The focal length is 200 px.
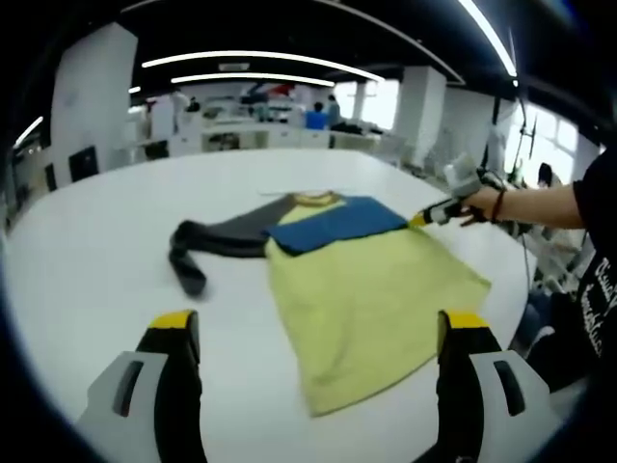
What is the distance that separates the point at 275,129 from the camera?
7.038 feet

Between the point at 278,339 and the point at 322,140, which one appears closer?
the point at 278,339

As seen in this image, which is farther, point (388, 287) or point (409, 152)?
point (409, 152)

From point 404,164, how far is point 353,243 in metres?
3.578

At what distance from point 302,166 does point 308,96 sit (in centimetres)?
597.7

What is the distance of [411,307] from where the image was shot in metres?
0.244

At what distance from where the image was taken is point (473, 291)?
268mm

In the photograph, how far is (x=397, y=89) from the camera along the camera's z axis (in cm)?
409.1

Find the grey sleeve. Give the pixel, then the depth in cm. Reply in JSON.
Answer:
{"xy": [207, 246], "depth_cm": 29.6}

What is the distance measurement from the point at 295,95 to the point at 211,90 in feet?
8.682

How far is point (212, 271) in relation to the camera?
263 millimetres

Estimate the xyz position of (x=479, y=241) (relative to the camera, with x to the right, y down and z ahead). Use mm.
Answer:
(445, 40, 429)

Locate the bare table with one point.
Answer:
(87,251)

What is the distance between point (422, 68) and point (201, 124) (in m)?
4.390

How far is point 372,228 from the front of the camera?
405 millimetres

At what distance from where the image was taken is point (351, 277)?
0.286 meters

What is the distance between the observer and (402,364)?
0.564 ft

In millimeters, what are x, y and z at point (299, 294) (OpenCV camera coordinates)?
(-22, 86, 251)

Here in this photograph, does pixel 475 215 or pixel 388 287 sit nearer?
pixel 388 287
